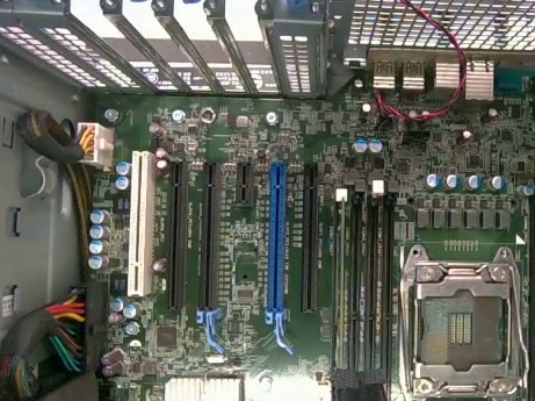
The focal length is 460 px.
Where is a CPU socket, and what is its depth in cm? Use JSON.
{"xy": [461, 344], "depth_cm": 28.8}
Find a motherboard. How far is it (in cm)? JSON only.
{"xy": [286, 243], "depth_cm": 28.8}
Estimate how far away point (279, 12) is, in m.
0.183
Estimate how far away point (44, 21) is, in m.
0.187
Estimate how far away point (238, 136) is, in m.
0.291
